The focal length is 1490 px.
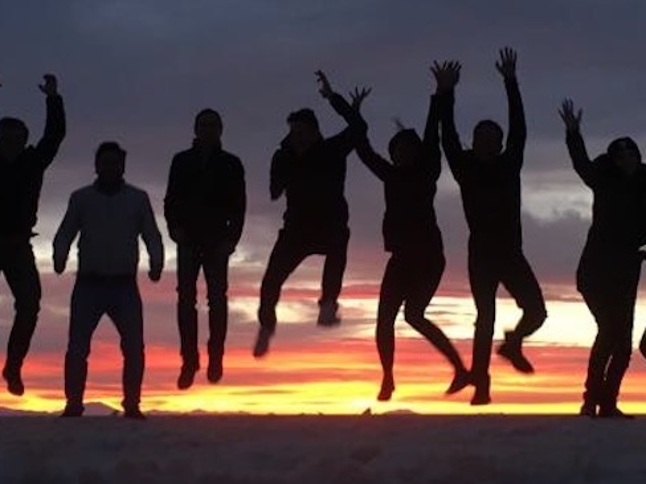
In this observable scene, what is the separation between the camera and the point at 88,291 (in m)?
11.0

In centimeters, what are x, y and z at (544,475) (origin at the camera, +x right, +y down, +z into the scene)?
(84, 88, 569)

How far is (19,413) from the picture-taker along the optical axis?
1115cm

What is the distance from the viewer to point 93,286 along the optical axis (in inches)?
435

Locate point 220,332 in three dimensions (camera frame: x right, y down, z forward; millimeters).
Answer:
(-861, 758, 12494)

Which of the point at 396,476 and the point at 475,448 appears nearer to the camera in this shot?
the point at 396,476

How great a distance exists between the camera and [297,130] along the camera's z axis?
12545 millimetres

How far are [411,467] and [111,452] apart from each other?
1.70 metres

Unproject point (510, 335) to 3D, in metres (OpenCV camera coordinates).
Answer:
(1.59, 0.79, 12.71)

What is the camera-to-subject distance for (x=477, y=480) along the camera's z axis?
18.2 feet

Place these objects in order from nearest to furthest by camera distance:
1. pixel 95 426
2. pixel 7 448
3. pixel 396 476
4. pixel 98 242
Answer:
pixel 396 476, pixel 7 448, pixel 95 426, pixel 98 242

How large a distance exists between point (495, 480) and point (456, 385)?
7.04 metres

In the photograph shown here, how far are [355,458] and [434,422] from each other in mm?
2977

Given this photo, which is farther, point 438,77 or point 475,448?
point 438,77

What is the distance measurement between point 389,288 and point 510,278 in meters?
1.02

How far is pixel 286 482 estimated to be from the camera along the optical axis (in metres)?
5.43

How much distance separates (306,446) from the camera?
694 centimetres

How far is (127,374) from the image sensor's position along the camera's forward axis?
428 inches

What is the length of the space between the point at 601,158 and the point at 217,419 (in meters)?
3.82

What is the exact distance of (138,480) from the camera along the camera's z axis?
5379 millimetres

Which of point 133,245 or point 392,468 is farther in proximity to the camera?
point 133,245

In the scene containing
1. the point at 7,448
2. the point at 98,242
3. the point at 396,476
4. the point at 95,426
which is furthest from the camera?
the point at 98,242

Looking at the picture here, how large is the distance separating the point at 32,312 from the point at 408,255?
3.18 m
